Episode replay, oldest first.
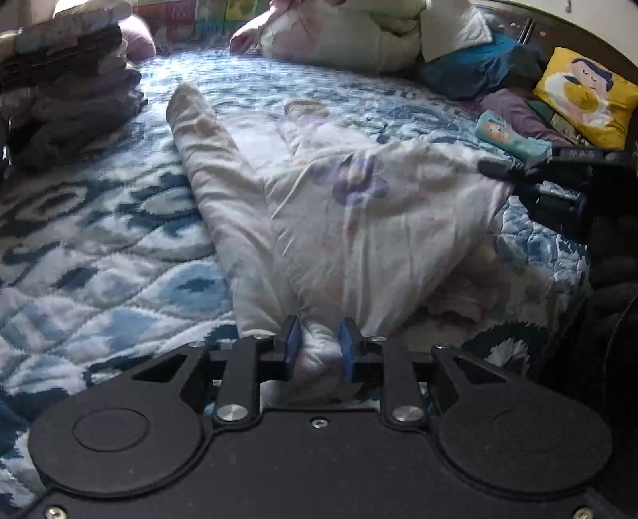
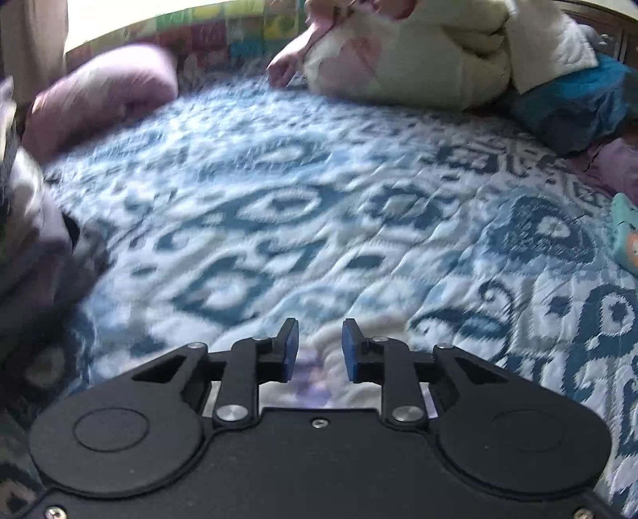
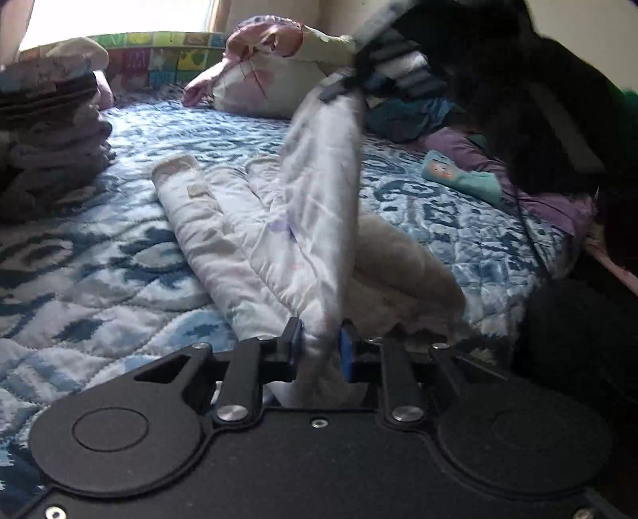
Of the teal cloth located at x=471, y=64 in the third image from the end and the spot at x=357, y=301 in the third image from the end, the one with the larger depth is the teal cloth located at x=471, y=64 in the third image from the end.
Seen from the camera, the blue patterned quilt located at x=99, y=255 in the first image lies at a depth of 6.6 in.
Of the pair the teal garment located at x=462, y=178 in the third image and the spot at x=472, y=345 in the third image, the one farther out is the teal garment located at x=462, y=178 in the third image.
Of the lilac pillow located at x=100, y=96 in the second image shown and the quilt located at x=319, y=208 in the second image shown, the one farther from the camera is the lilac pillow.
